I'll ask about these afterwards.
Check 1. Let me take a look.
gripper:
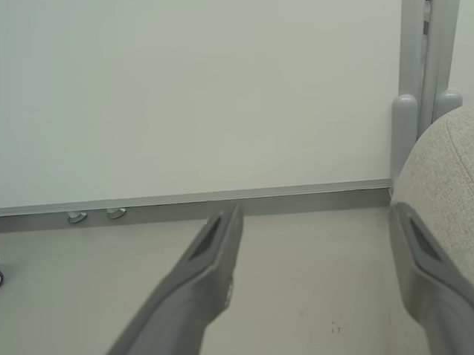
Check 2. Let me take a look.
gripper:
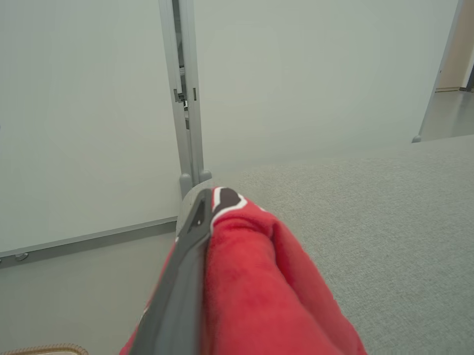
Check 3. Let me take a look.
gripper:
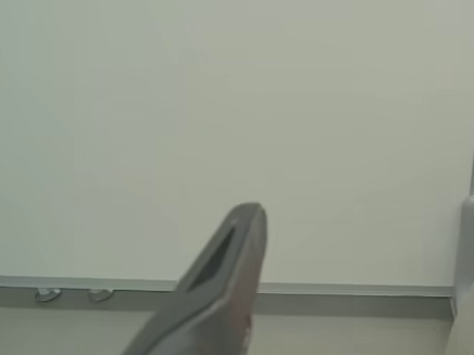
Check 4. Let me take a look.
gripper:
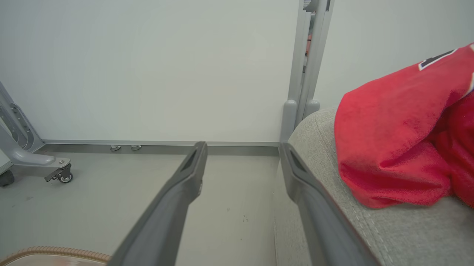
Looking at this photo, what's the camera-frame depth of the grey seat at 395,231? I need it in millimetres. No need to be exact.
118 millimeters
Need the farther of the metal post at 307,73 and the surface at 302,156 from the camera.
the metal post at 307,73
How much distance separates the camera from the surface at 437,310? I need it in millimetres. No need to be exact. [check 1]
70 millimeters
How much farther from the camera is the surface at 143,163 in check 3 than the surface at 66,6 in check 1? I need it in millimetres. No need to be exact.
204 millimeters
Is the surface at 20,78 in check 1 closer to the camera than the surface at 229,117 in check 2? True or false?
true
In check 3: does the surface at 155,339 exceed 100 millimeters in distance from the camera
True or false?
false
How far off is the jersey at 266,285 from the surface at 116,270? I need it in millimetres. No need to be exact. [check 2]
790 millimeters
